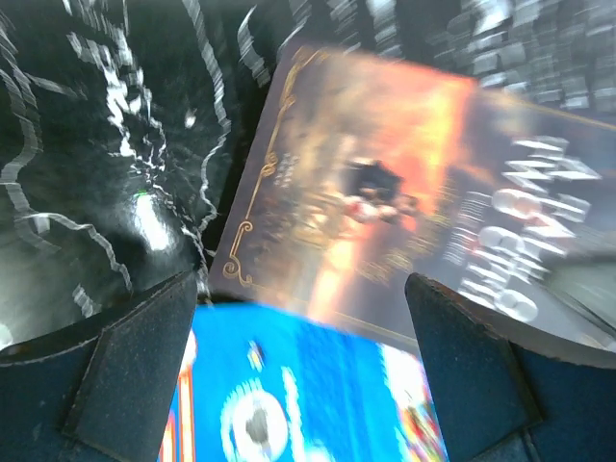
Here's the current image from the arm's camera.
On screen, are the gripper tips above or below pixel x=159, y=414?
Above
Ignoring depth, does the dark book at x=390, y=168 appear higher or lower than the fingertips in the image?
Higher
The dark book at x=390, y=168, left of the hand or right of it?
Right
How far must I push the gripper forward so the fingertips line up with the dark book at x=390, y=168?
About 7.3 centimetres
